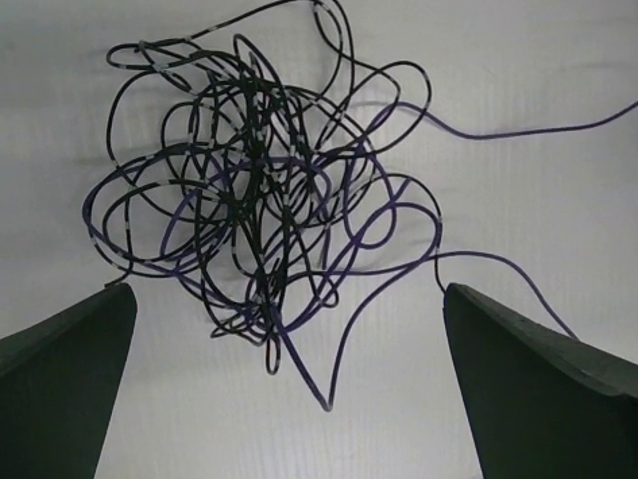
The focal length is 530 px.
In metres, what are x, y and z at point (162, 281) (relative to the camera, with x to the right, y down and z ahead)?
(-0.068, 0.018, 0.220)

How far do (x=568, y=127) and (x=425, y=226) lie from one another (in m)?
0.082

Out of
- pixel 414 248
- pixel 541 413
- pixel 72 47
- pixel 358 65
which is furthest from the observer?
pixel 414 248

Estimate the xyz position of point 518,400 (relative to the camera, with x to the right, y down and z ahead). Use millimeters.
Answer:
(38, 31, 103)

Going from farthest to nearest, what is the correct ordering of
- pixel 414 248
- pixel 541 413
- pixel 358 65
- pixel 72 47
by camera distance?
pixel 414 248, pixel 358 65, pixel 72 47, pixel 541 413

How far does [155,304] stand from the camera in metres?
0.221

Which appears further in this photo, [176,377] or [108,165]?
[176,377]

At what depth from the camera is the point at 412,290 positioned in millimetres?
255

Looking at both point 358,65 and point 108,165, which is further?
point 358,65

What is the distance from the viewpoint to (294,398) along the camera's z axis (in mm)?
250

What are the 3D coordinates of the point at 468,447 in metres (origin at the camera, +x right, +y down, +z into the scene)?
(0.079, 0.112, 0.286)

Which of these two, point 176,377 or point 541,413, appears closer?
point 541,413

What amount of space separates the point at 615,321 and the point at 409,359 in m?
0.122

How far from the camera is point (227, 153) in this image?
0.215 meters

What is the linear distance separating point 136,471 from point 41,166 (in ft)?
0.468

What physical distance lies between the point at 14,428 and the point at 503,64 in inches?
9.31

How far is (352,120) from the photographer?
0.227m

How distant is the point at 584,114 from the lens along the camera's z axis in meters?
0.261

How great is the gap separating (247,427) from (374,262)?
9.8 centimetres

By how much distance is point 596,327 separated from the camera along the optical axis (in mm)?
291

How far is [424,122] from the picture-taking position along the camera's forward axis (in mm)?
239

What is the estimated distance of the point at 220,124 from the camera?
0.213 m

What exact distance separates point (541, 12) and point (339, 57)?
10.0 centimetres
